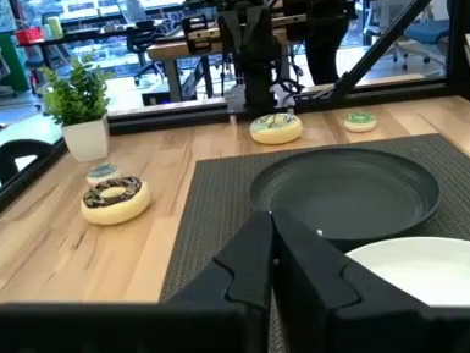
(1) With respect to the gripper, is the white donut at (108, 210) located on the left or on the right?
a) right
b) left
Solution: b) left
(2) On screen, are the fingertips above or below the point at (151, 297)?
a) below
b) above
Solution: b) above
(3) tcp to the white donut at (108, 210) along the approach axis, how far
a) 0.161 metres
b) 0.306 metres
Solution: b) 0.306 metres
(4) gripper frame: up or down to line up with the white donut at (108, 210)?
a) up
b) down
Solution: b) down
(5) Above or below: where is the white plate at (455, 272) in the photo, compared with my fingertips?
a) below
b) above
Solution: a) below
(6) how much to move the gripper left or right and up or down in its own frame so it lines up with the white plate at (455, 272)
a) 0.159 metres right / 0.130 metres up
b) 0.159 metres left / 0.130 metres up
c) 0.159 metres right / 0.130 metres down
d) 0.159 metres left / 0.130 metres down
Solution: c) 0.159 metres right / 0.130 metres down
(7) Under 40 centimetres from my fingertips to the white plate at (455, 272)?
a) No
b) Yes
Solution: b) Yes
